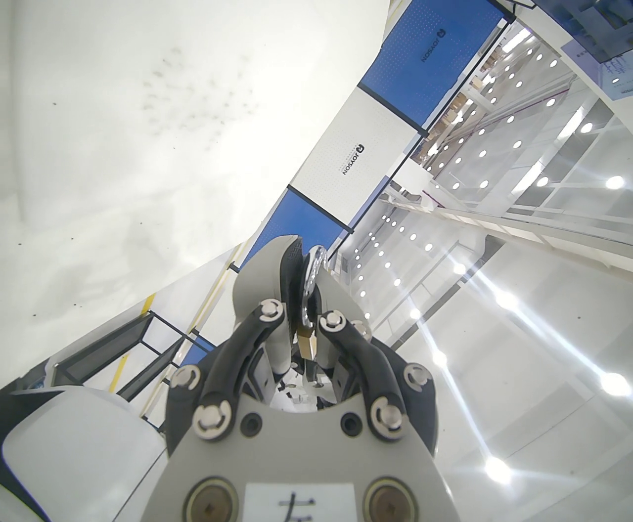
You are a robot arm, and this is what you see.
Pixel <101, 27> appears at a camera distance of 95 millimeters.
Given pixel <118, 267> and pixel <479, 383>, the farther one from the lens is pixel <479, 383>.
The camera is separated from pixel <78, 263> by 192 millimeters.
